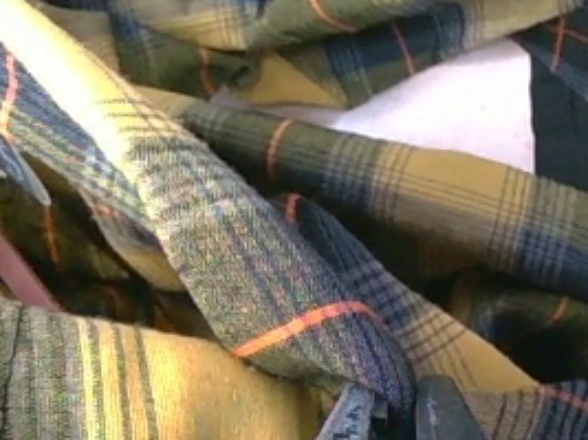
1. Camera-wise, pixel (520,346) or pixel (346,27), which is closer?
Pixel (520,346)
2. How far is pixel (164,357) from where the picture was taken?
Roughly 138 millimeters
3. Pixel (172,38) and pixel (564,370): which one is nearer to the camera?
Pixel (564,370)
4. depth from camera for pixel (501,130)
Roughly 397 millimeters
5. How far does the camera sit from pixel (410,271)?
Roughly 347 millimeters
6. Report the point-to-point distance between pixel (346,27) and pixel (501,130).
Roughly 85 millimeters
